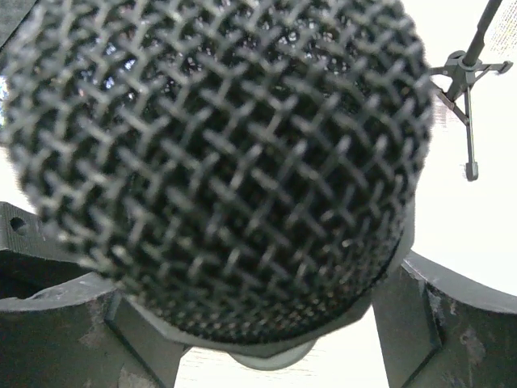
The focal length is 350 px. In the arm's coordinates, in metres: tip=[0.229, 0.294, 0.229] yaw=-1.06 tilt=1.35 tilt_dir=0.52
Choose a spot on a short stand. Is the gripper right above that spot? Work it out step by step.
Short stand: pixel (464, 65)
Where the gripper would land: (302, 312)
Gap right in the image ~ 0.185 m
Gap up in the image ~ 0.247 m
Image right, in the arm's axes = (cos(yaw), sin(yaw)) = (cos(-1.06), sin(-1.06)) = (0.489, -0.872)
Image up, in the arm's axes = (-sin(yaw), cos(yaw)) = (0.872, 0.489)
Move = gap right * image right + gap up * image up = 0.185 * (0.489, -0.872) + 0.247 * (0.872, 0.489) = (0.306, -0.041) m
Goal = tip + move = (0.229, 0.294) + (0.306, -0.041) = (0.535, 0.253) m
Distance to move = sqrt(0.306**2 + (-0.041)**2) = 0.309 m
Lined up (within 0.02 m)? 0.309 >= 0.02, so no
